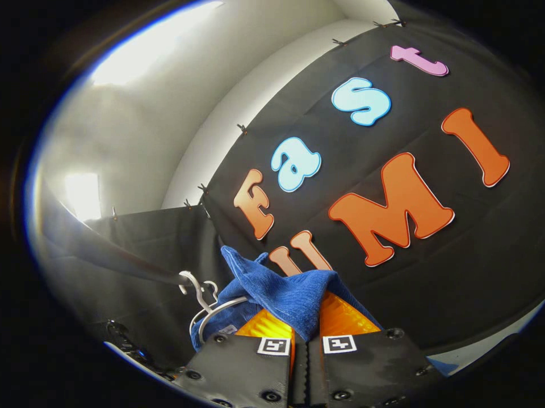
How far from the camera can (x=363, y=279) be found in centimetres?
58.9

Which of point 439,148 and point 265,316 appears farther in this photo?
point 439,148

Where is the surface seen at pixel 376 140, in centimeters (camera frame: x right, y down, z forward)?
(35.5, -25.9, 52.9)

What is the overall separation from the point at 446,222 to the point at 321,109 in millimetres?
707

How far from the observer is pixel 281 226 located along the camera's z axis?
801 millimetres

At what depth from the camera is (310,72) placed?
71.2cm

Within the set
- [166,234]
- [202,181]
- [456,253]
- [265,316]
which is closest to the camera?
[265,316]

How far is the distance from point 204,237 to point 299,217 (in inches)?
28.60

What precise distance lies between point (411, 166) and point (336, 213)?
0.331 m

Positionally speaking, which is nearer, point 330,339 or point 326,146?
point 330,339

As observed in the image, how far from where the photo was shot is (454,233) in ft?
1.220

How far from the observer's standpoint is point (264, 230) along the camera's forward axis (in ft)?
2.835

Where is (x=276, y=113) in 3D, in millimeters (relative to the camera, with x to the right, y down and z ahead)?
(1, -535, 848)

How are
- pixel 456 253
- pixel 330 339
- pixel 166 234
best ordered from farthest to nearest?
1. pixel 166 234
2. pixel 456 253
3. pixel 330 339

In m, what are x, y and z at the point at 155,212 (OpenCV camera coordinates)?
(-0.726, 0.054, 0.962)

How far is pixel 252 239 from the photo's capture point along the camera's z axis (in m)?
0.929

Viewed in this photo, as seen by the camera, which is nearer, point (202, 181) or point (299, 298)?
point (299, 298)

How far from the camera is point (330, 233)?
655 mm

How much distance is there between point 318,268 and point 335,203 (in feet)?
1.049

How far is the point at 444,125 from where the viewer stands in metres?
0.348

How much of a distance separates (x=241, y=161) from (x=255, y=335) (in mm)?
960

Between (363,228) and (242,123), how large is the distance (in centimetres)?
101.0

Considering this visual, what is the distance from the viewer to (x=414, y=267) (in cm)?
46.9
